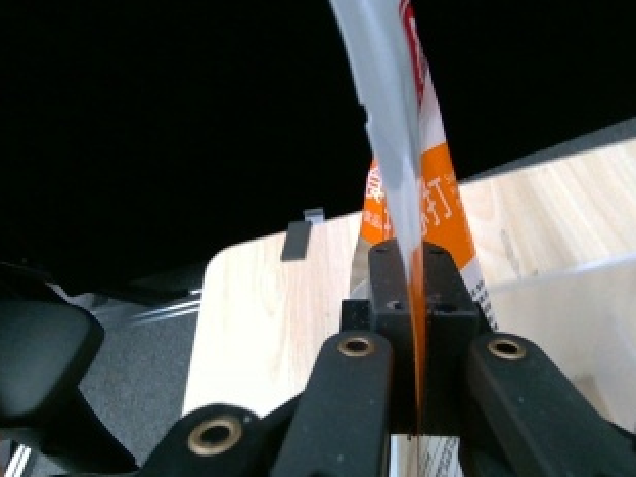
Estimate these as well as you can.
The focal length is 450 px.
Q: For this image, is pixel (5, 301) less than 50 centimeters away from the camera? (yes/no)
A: Yes.
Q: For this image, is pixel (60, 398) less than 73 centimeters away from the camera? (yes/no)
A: Yes.
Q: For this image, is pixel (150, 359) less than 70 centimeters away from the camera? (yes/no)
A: No.
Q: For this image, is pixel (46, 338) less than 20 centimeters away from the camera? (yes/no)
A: No.
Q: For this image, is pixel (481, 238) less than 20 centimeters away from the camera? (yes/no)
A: No.
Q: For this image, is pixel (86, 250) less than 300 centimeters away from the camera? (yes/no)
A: Yes.
